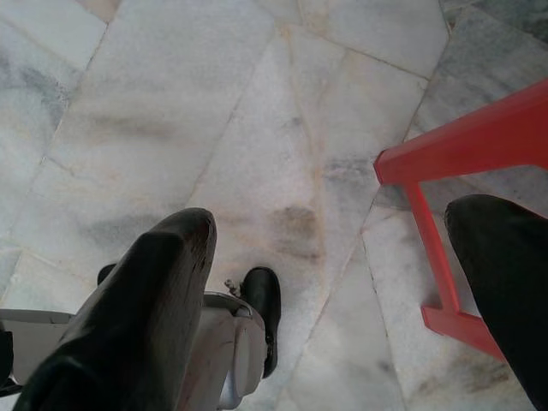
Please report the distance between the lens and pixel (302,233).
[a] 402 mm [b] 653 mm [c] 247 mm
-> b
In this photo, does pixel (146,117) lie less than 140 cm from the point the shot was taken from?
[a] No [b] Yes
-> b
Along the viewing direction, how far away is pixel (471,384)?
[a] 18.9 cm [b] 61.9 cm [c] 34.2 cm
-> b
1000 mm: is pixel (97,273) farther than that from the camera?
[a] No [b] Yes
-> a
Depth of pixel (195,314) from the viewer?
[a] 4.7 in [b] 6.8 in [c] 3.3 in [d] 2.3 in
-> c
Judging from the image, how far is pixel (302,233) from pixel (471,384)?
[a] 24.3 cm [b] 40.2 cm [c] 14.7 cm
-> b
